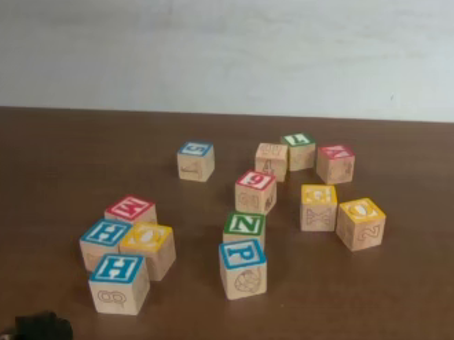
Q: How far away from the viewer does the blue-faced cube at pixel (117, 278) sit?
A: 30.0 centimetres
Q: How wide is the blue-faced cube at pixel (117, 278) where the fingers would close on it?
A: 4.0 centimetres
